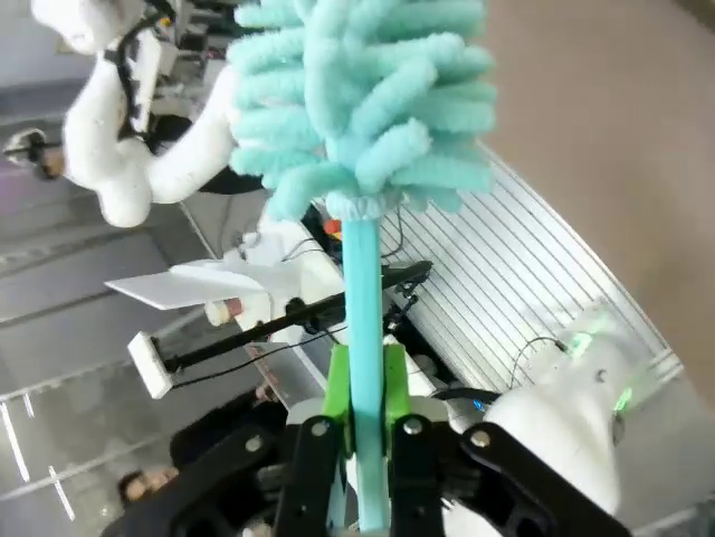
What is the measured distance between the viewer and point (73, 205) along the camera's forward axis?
128.28 inches

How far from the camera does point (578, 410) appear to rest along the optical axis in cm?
52.9

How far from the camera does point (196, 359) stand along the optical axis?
1.556ft

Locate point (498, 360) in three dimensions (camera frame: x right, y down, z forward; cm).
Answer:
(33.0, 19.6, 90.7)

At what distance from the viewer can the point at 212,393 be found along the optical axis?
9.601 ft

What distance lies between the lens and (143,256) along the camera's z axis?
3.502 metres

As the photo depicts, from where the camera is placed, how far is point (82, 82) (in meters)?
4.181

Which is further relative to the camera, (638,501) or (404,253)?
(638,501)

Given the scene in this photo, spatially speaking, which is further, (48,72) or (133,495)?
(48,72)

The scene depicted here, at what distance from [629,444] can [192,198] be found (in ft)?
11.900

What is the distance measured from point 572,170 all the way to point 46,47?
5712 mm

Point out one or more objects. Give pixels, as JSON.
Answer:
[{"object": "teal duster", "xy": [358, 101]}]

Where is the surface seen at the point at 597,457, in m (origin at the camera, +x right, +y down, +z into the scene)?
(0.328, 0.247, 0.454)

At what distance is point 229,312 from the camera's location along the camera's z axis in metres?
1.337

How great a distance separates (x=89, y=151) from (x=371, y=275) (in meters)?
0.747

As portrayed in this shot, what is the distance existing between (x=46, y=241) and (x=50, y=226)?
0.183 m

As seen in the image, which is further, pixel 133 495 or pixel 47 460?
pixel 47 460

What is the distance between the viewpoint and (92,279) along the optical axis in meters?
2.986
